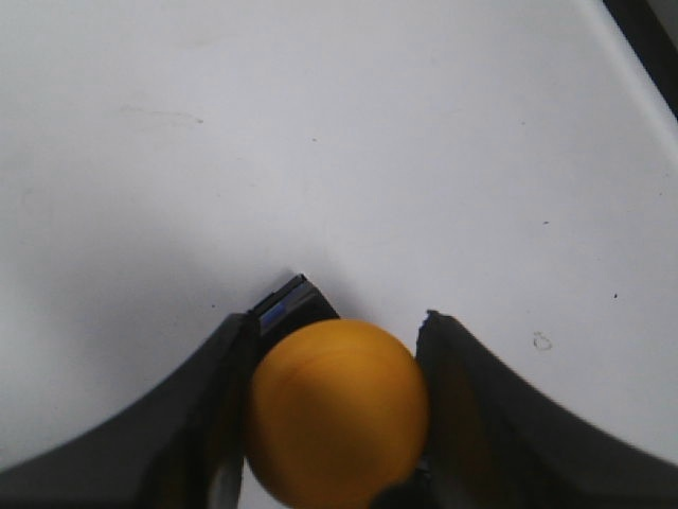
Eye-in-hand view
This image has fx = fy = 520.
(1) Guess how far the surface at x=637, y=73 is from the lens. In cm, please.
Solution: ~22.7 cm
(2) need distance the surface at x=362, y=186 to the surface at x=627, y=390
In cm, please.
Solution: ~14.0 cm
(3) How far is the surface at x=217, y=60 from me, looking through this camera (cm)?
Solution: ~17.4 cm
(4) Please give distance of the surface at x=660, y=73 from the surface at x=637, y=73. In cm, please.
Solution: ~1.3 cm
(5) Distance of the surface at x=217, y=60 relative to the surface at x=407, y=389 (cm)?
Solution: ~12.5 cm
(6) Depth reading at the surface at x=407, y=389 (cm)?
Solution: ~10.6 cm
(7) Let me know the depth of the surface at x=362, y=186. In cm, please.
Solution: ~18.6 cm
